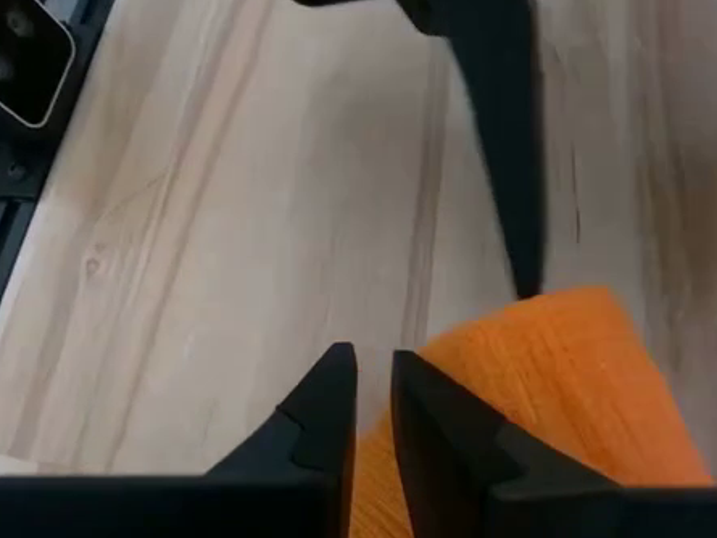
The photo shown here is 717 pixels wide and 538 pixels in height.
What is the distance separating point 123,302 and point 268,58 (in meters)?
0.095

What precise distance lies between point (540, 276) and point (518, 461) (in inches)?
1.78

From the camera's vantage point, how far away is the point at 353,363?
3.76 inches

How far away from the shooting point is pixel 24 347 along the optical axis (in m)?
0.156

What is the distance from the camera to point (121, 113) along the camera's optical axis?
0.186m

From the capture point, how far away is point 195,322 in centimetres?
14.7

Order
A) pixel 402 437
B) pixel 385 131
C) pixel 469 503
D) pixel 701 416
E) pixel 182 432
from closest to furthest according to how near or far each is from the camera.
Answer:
pixel 469 503 → pixel 402 437 → pixel 701 416 → pixel 182 432 → pixel 385 131

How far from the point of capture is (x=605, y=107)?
0.478ft

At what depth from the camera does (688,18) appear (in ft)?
0.495

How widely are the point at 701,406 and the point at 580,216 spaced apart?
0.050 meters

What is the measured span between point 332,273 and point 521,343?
62 mm

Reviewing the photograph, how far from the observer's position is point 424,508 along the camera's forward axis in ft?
0.267

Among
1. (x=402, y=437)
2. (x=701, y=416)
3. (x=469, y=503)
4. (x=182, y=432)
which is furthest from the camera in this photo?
(x=182, y=432)

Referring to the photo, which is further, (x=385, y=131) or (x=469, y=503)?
(x=385, y=131)

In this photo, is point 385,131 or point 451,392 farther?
point 385,131

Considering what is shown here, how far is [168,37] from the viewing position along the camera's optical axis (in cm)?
19.6

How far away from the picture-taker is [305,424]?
0.070m

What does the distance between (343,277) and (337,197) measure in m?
0.026

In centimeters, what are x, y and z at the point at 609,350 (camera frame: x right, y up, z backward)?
(4.5, -1.5, -9.7)

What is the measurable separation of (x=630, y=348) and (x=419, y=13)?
88mm

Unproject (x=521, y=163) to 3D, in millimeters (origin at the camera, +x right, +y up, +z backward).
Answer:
(29, 19, -96)

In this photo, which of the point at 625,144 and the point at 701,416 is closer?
the point at 701,416

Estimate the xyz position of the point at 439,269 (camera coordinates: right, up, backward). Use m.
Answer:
(0.021, 0.000, -0.138)
